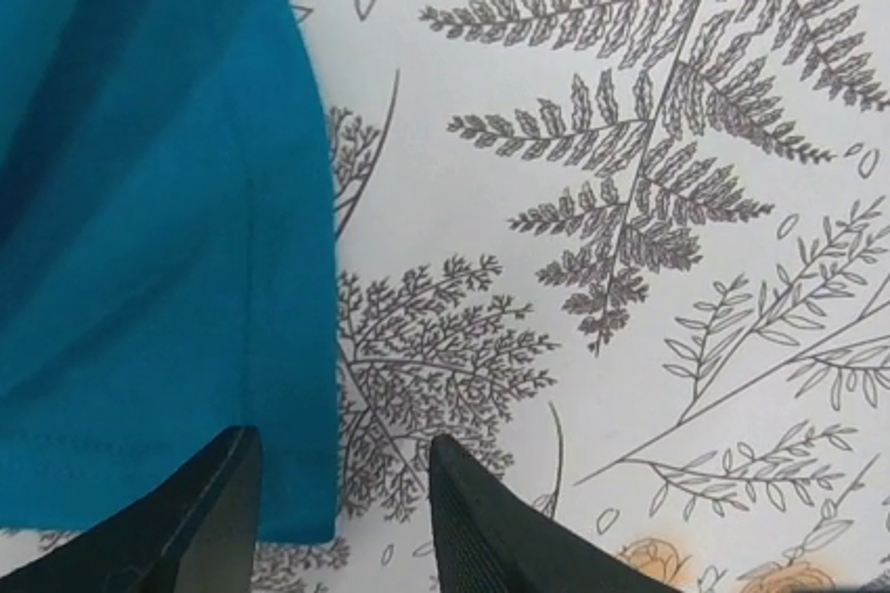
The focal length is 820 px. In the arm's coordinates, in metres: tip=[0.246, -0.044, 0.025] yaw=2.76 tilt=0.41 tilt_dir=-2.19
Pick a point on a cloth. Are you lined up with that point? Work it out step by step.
Cloth: pixel (15, 246)
Spot straight below the gripper: (333, 415)
Offset right in the picture ≈ -0.052 m
Offset up in the picture ≈ 0.037 m
Picture right, in the arm's axes = (cos(yaw), sin(yaw)) = (cos(2.76), sin(2.76)) = (-0.928, 0.372)
Picture up, in the arm's axes = (-sin(yaw), cos(yaw)) = (-0.372, -0.928)
Move = offset right · picture right + offset up · picture up = -0.052 · (-0.928, 0.372) + 0.037 · (-0.372, -0.928) = (0.034, -0.054) m
Goal = tip + move = (0.246, -0.044) + (0.034, -0.054) = (0.280, -0.098) m
Length of the move = √(0.034² + (-0.054)²) = 0.064 m
Lined up (within 0.02 m)? 0.064 ≥ 0.02, so no
